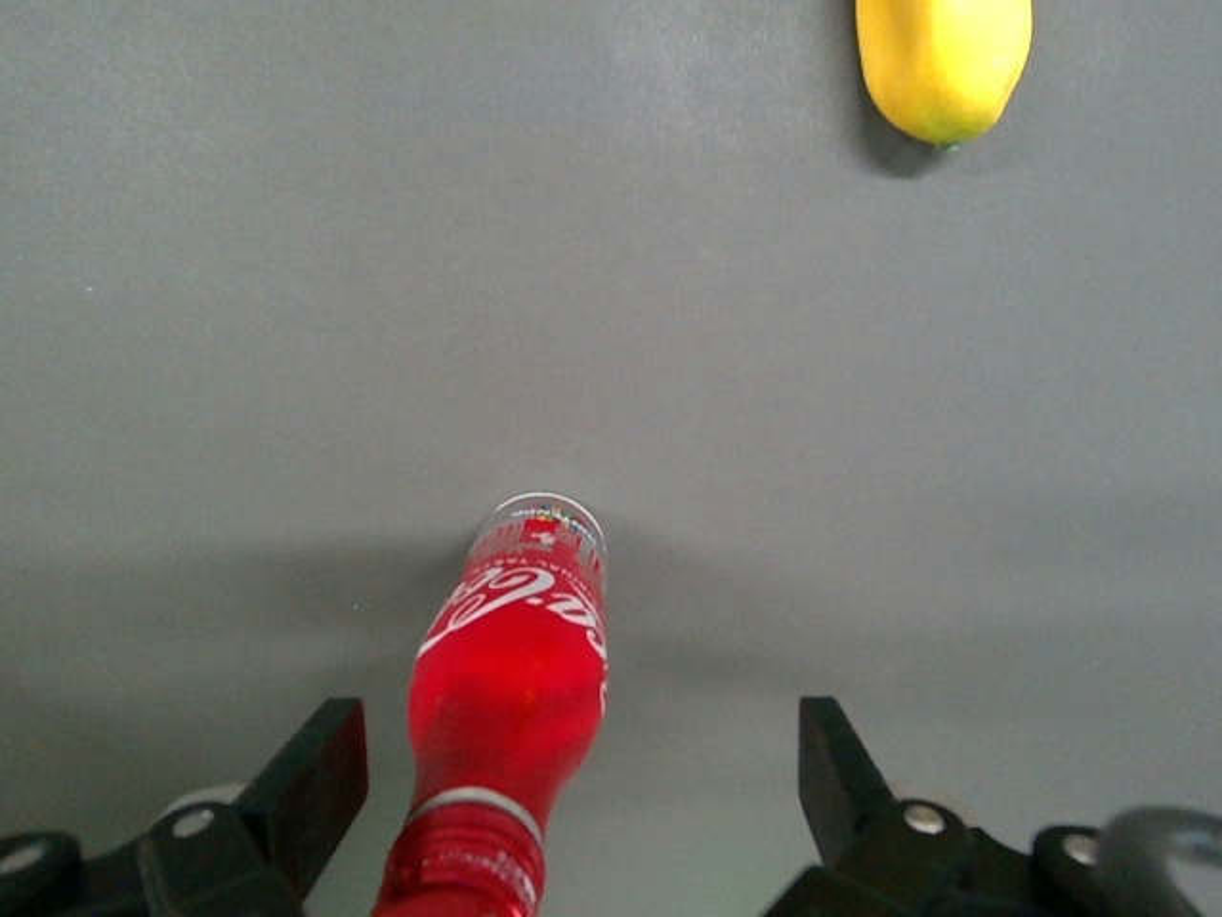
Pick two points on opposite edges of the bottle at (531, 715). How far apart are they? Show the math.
Real size ≈ 4.4 cm
Edges: (410, 696), (598, 726)
Apparent size = √((598 − 410)² + (726 − 696)²) = 190 px
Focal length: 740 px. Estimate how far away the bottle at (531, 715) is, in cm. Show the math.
Distance = focal length × real size ÷ apparent size = 740 × 4.4 ÷ 190 = 17.1 cm
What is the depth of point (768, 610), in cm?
30.8
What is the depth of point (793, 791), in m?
0.327
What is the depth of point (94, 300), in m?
0.269
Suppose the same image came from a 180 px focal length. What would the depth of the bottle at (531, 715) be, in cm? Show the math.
Distance = focal length × real size ÷ apparent size = 180 × 4.4 ÷ 190 = 4.2 cm
